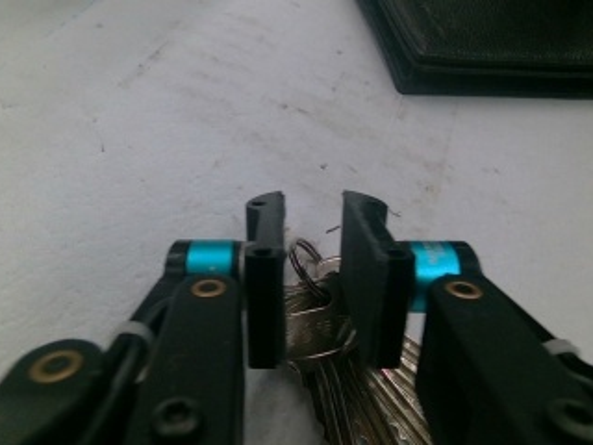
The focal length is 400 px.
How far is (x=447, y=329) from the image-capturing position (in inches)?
2.53

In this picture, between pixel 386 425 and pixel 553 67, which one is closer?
pixel 386 425

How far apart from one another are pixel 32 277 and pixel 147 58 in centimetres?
9.5

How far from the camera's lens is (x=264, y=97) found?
0.513 feet

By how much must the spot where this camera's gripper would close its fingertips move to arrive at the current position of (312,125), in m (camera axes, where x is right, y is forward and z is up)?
(0.002, 0.040, 0.045)

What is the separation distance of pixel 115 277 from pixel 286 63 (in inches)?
4.45

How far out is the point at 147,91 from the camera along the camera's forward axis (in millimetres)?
145

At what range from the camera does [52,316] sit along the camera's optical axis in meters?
0.098

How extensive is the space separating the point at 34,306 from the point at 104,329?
1.9cm

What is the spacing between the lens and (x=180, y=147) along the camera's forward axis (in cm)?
13.5

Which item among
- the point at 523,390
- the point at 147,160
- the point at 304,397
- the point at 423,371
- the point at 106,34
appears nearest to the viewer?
the point at 523,390

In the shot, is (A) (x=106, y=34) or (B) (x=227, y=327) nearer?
(B) (x=227, y=327)

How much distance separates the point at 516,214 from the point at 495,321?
0.103 m

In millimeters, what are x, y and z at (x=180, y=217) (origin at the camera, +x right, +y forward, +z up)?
(-35, 121, 1)

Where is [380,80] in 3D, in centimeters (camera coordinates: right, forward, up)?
(3.7, 17.8, 6.2)

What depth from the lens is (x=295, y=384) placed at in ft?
0.318

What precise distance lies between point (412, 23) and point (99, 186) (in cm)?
14.3

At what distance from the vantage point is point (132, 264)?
0.360 ft

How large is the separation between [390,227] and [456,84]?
0.275 ft

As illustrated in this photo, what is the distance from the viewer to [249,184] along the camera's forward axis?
0.133 metres

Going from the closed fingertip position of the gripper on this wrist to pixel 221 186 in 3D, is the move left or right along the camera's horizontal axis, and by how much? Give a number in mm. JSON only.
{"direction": "left", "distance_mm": 29}

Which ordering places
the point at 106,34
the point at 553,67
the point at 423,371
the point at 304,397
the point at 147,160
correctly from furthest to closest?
the point at 553,67, the point at 106,34, the point at 147,160, the point at 304,397, the point at 423,371

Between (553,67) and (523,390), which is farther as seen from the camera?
(553,67)

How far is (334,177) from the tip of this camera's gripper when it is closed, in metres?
0.038

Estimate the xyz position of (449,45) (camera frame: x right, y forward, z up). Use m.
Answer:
(0.064, 0.171, 0.074)

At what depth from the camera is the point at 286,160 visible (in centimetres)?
14.2

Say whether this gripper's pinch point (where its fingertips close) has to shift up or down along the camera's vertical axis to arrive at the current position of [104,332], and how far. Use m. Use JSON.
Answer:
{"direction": "down", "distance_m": 0.020}
